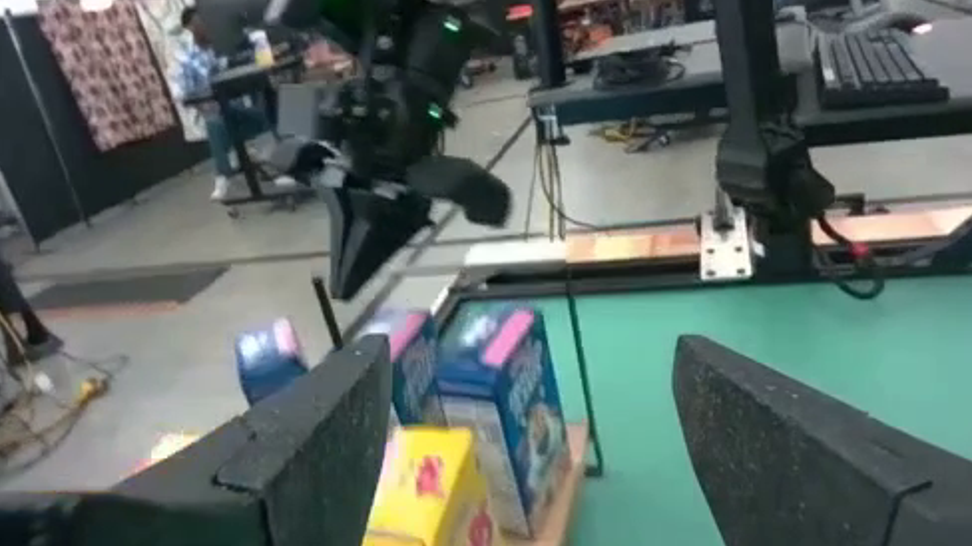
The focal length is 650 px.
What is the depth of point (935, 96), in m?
0.905
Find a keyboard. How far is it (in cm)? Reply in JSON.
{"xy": [871, 72], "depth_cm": 98.2}
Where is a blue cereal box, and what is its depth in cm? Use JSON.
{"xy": [494, 375], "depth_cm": 34.7}
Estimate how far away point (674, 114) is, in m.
1.080
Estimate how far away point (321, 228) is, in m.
4.044
